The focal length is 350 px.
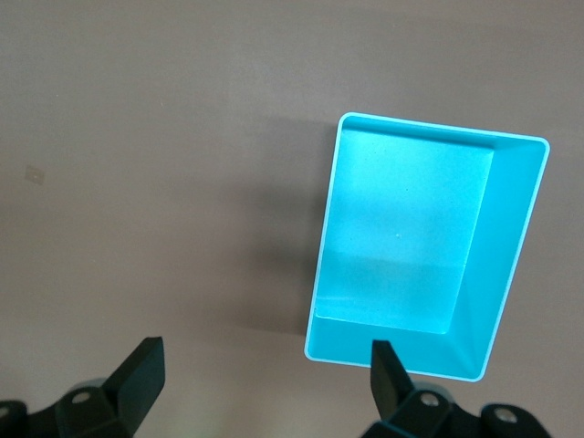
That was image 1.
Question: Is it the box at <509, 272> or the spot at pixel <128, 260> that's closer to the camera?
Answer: The box at <509, 272>.

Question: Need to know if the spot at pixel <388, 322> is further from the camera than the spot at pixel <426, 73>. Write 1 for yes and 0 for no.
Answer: 1

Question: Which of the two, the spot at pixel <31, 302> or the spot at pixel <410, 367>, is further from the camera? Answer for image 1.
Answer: The spot at pixel <31, 302>.

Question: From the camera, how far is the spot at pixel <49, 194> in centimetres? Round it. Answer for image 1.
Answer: 54cm.

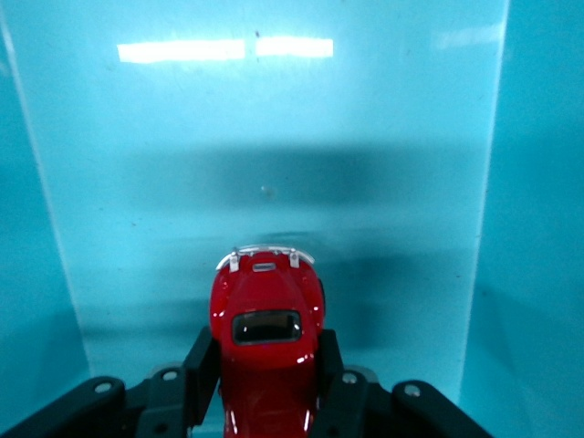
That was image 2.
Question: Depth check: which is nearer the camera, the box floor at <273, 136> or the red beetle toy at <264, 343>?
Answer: The red beetle toy.

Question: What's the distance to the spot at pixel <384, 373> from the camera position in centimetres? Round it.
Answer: 22cm.

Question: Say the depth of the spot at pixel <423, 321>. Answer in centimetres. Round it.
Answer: 21cm.

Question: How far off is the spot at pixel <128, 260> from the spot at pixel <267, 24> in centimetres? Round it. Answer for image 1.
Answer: 40cm.

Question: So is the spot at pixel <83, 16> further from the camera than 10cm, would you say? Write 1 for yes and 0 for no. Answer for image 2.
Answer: 1

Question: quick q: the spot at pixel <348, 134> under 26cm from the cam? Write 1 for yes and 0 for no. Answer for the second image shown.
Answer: 1

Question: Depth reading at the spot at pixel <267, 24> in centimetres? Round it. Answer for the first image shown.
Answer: 47cm.

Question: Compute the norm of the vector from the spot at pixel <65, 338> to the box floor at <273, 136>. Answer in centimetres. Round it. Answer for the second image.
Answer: 15cm.

